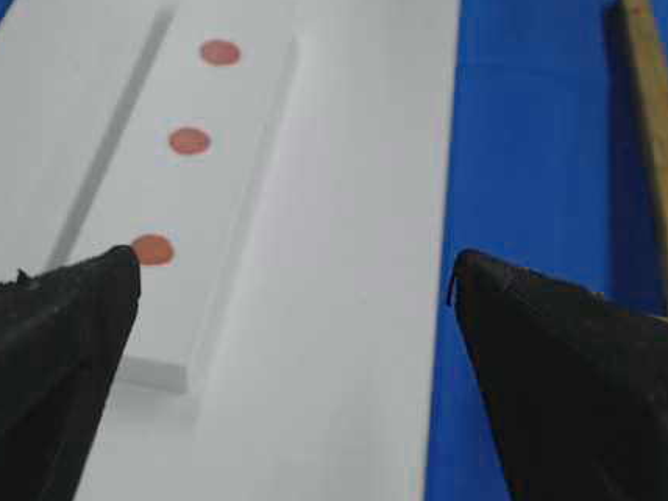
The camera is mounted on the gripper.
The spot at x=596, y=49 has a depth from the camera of 53.9 centimeters.
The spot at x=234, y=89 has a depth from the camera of 45.7 centimeters.
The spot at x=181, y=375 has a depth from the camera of 35.6 centimeters.
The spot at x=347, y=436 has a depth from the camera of 36.3 centimeters.
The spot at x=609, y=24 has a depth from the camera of 55.5 centimeters.
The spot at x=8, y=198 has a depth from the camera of 42.0 centimeters.
